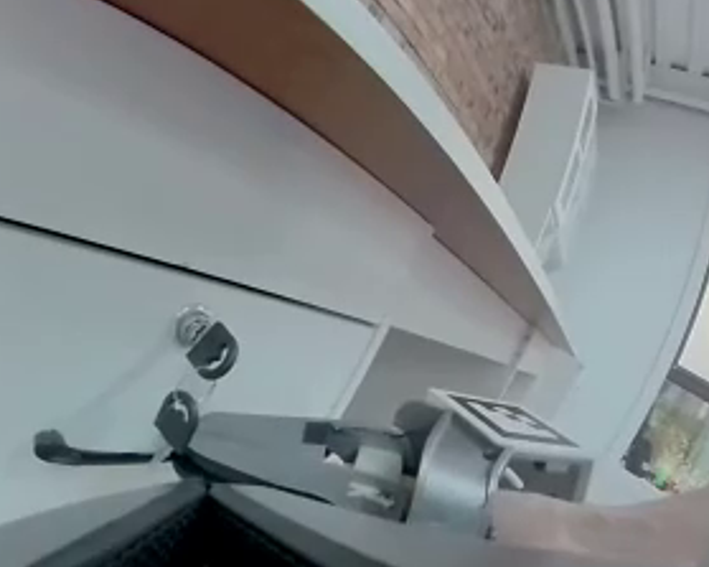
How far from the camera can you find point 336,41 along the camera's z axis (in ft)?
0.308

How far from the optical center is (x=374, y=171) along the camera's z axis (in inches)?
8.12

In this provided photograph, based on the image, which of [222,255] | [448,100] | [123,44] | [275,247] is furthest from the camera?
[448,100]

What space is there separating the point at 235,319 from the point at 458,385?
0.629m

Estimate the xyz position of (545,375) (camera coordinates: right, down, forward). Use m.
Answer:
(0.499, 0.225, 1.014)

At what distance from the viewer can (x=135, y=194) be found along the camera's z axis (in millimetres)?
118

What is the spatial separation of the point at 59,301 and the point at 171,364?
0.062m

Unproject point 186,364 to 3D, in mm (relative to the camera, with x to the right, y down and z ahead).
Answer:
(-76, 39, 164)

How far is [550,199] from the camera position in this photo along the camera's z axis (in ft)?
5.451

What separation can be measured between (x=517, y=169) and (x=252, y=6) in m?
1.867

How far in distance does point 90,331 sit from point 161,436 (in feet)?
0.217

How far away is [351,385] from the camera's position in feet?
0.954

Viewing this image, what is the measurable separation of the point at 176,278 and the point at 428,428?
0.128 m

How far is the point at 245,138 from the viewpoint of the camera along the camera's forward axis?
0.476 ft

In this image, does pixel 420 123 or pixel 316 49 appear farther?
pixel 420 123

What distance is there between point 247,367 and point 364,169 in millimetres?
123

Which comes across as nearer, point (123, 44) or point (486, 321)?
point (123, 44)

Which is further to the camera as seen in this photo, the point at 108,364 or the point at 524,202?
the point at 524,202

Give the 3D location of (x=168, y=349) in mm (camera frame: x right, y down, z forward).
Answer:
(-80, 30, 154)

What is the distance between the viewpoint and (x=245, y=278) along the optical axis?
6.76 inches

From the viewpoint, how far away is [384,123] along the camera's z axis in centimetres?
14.0

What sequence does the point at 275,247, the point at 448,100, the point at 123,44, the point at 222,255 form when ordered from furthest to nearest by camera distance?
the point at 448,100
the point at 275,247
the point at 222,255
the point at 123,44

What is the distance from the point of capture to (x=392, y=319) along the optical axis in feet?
0.956
